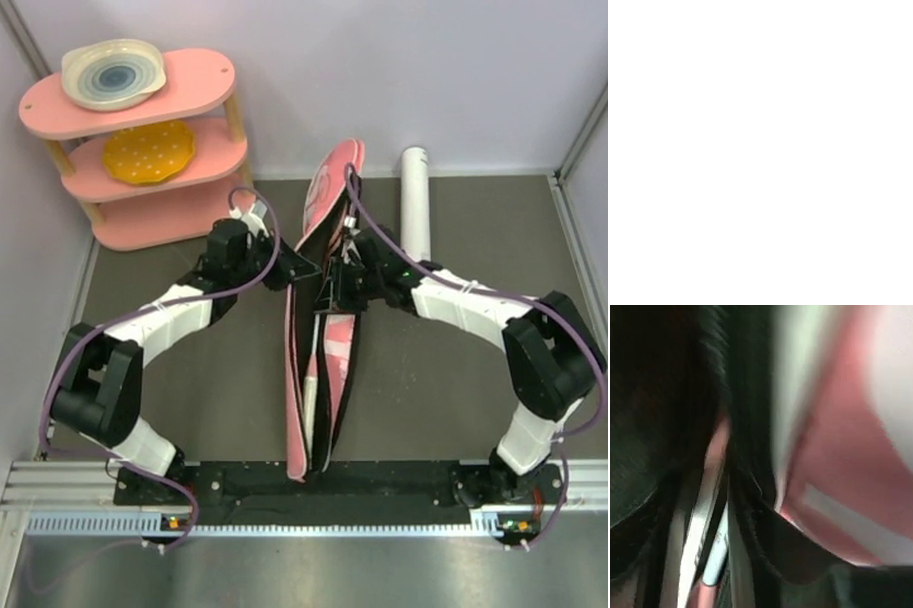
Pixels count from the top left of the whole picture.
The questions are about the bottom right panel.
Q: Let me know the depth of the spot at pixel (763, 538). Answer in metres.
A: Its depth is about 0.091 metres.
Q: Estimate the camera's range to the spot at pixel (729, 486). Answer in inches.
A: 5.0 inches.
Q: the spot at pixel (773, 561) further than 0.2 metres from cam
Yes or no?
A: No
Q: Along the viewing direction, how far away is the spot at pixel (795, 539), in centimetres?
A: About 8.9 centimetres.
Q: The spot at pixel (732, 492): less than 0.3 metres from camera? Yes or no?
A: Yes
